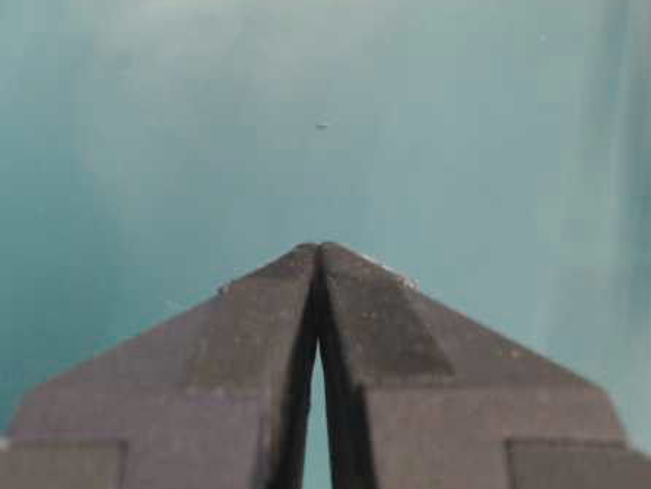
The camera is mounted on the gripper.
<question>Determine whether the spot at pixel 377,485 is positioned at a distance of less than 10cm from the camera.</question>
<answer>Yes.</answer>
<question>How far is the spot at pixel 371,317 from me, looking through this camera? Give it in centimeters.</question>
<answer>Roughly 10.4cm.</answer>
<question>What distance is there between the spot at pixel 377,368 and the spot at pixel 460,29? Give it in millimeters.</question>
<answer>Estimated: 209mm.</answer>
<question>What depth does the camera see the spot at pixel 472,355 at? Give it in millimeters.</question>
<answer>Looks like 90mm.</answer>
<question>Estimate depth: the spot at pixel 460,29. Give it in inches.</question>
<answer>10.9in from the camera.</answer>
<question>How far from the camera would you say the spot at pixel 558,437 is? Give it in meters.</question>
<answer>I'd estimate 0.074m.</answer>
